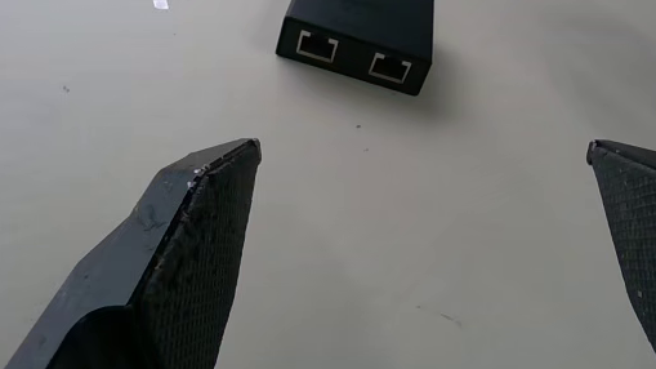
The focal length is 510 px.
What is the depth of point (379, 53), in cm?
18.7
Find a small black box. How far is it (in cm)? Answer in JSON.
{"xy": [351, 25], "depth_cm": 18.7}
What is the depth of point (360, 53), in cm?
18.7
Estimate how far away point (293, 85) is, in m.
0.177
